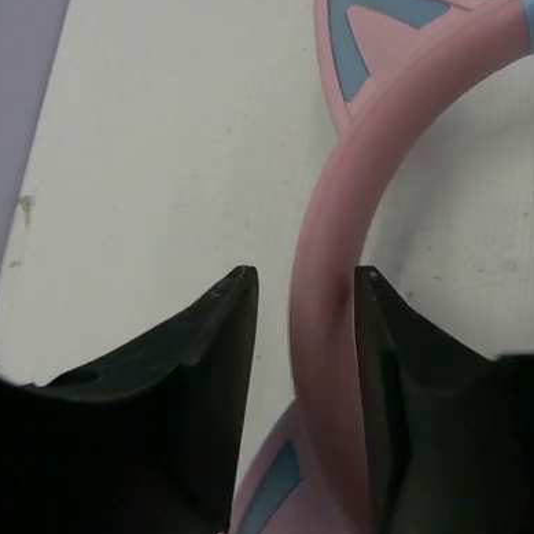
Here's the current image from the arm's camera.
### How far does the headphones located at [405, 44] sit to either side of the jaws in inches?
1.1 inches right

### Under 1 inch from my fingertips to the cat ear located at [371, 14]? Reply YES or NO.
NO

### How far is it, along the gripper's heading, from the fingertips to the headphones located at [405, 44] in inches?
1.6 inches

